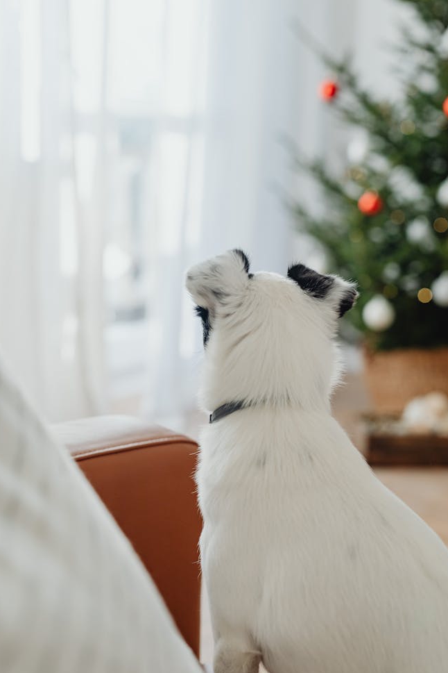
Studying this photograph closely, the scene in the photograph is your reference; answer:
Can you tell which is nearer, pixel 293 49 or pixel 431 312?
pixel 431 312

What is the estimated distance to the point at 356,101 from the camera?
3.41m

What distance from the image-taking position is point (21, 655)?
426mm

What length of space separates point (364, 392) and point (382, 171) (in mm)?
1257

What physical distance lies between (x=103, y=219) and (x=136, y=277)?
2.94 ft

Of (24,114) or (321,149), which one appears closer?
(24,114)

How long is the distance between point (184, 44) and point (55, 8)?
79 cm

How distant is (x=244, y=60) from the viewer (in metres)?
3.61

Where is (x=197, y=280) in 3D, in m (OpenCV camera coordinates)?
(-0.03, -0.07, 1.03)

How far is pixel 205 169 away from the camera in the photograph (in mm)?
3523

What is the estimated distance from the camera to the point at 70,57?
276 centimetres

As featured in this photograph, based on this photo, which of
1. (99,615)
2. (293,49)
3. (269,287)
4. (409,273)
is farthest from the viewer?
(293,49)

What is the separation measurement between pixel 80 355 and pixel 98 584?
8.32 ft

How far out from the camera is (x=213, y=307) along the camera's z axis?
1.05m

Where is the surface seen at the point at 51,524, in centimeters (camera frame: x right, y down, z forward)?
(-11, 11, 50)

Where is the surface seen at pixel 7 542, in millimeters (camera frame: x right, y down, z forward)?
(-124, 118, 471)

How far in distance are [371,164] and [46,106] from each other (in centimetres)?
153

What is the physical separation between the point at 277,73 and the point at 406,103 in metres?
0.88

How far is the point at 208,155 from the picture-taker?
11.6 ft

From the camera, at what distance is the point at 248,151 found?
3.71 meters

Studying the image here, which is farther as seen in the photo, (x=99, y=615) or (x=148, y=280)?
(x=148, y=280)

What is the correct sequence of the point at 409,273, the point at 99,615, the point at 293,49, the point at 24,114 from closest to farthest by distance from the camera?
1. the point at 99,615
2. the point at 24,114
3. the point at 409,273
4. the point at 293,49

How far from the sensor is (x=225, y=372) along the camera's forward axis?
1.04 m
